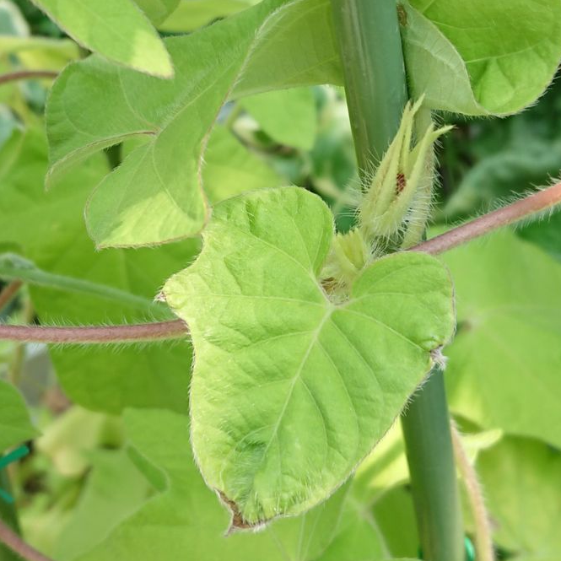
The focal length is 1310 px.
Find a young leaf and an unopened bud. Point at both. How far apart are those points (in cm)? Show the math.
Young leaf: pixel (290, 44), depth ≈ 23.9 cm
Unopened bud: pixel (401, 183), depth ≈ 23.6 cm
Difference across the image ≈ 3.2 cm
Depth difference = 23.9 − 23.6 = 0.3 cm
Straight-line distance = √(difference across the image² + depth difference²) = √(3.2² + 0.3²) = 3.2 cm
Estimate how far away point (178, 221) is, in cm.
20.9
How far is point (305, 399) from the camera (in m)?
0.218
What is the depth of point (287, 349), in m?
0.223
